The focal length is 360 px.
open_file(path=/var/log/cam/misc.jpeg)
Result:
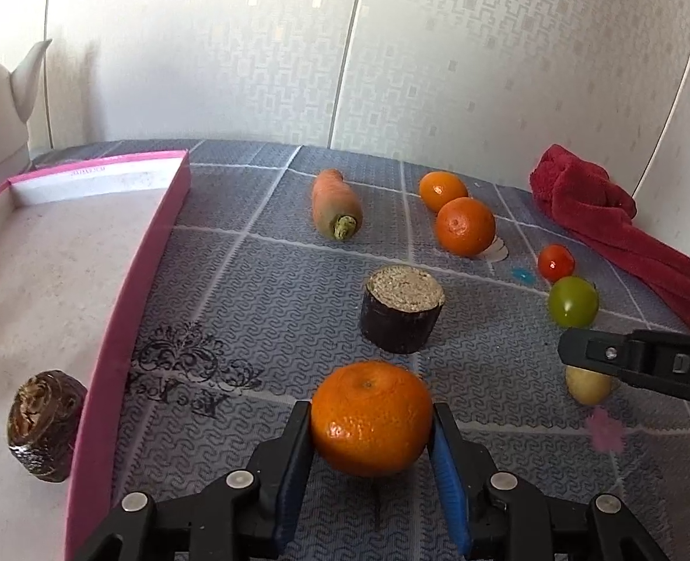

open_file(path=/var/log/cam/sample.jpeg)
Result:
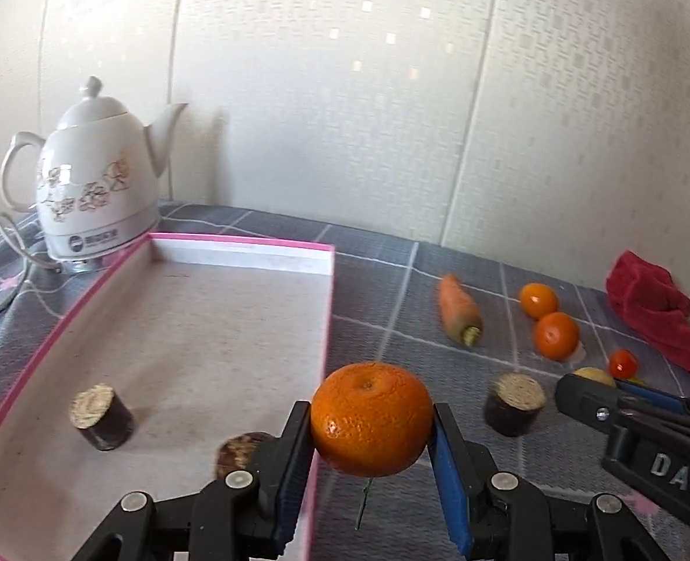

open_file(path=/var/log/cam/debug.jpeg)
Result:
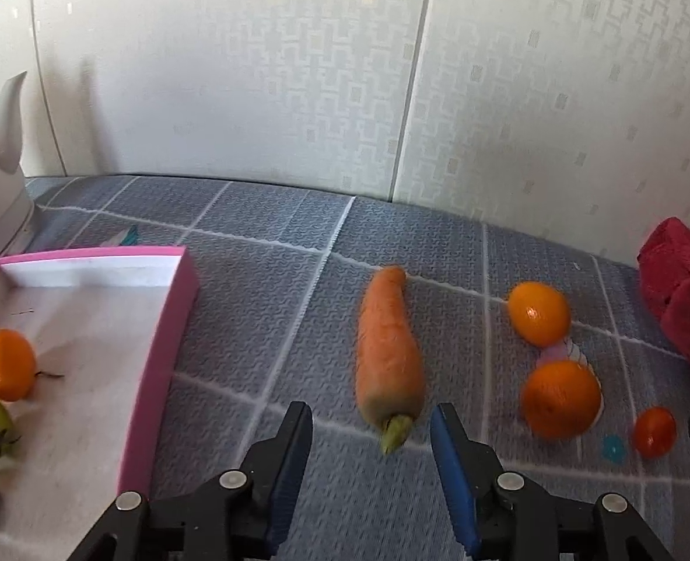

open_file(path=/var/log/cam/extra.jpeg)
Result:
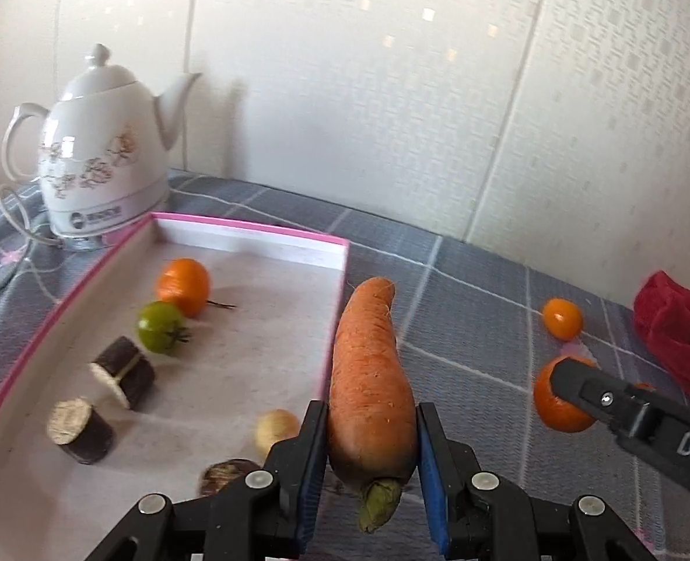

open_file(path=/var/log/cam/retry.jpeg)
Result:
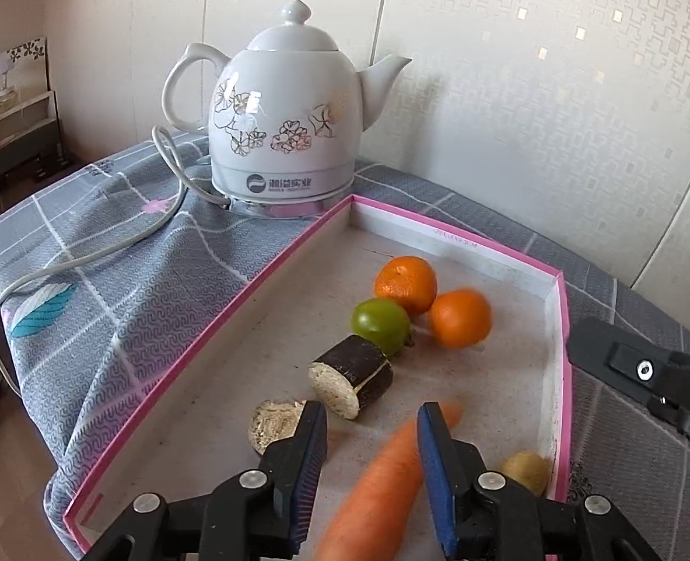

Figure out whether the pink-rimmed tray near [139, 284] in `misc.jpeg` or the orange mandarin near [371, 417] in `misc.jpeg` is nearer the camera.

The orange mandarin is closest.

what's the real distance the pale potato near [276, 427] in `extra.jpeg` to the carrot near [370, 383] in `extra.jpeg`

Estimated: 7.6cm.

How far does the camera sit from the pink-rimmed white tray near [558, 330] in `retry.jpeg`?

The depth is 21.1cm.

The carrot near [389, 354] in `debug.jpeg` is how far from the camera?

Depth: 14.7cm.

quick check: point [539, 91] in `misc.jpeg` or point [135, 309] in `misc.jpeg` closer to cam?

Point [135, 309] in `misc.jpeg` is nearer.

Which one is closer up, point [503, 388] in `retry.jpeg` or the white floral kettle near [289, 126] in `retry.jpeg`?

Point [503, 388] in `retry.jpeg`, it seems.

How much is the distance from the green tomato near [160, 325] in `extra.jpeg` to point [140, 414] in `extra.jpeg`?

The distance is about 5.5cm.

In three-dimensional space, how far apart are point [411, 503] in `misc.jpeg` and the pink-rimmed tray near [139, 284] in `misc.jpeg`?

Approximately 14.6cm.

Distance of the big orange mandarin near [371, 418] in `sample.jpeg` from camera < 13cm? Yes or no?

yes

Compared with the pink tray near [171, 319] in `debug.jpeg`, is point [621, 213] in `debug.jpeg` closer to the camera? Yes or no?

no

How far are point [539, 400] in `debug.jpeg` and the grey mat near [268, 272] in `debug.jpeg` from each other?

Just about 16.4cm.

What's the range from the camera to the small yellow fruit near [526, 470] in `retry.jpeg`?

Depth: 13.3cm.

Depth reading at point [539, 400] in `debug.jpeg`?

That's 13.6cm.

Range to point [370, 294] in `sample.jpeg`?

Close to 31.1cm.

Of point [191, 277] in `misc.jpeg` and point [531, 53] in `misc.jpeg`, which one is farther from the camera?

Point [531, 53] in `misc.jpeg` lies farther out.

